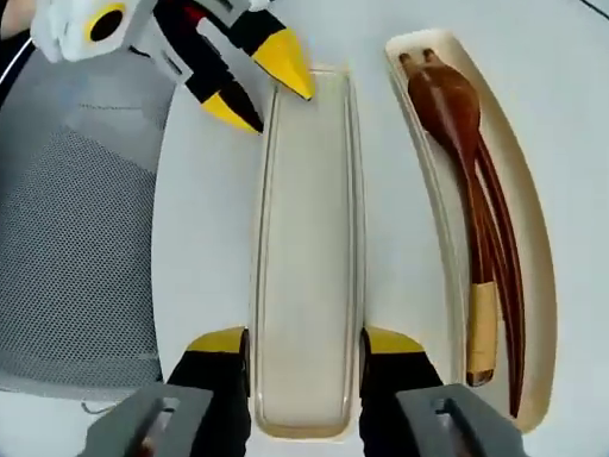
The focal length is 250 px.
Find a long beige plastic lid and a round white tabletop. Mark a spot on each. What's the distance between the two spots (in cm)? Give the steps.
Long beige plastic lid: at (307, 262), depth ≈ 12.5 cm
Round white tabletop: at (205, 214), depth ≈ 19.4 cm
Difference across the image ≈ 8.4 cm
Depth difference = 19.4 - 12.5 = 6.9 cm
Straight-line distance = sqrt(difference across the image^2 + depth difference^2) = sqrt(8.4^2 + 6.9^2) = 10.9 cm
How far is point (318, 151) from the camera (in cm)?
13.2
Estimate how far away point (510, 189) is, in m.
0.09
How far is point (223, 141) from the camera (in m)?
0.20
